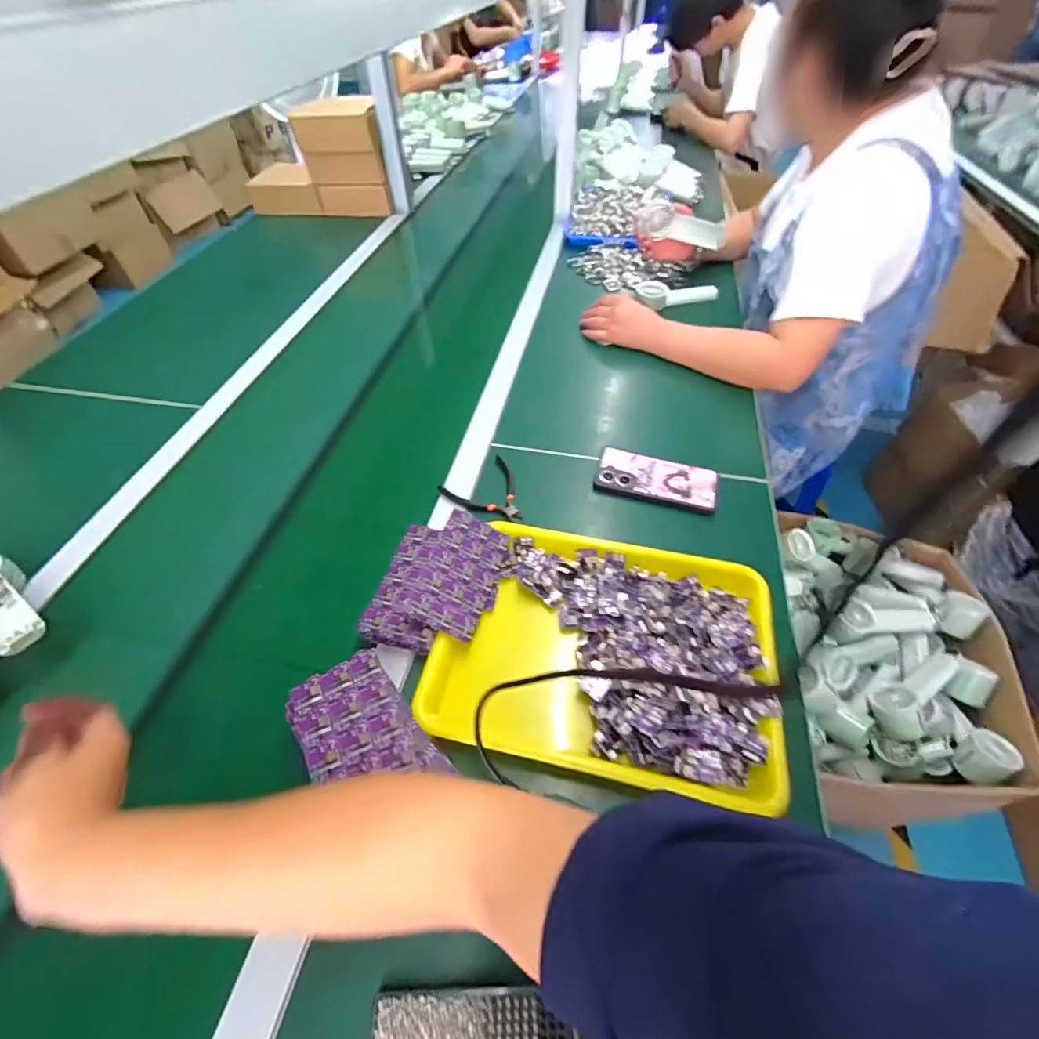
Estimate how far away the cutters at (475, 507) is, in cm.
63.7
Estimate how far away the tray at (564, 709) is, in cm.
49.7
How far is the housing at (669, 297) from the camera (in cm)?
94.8
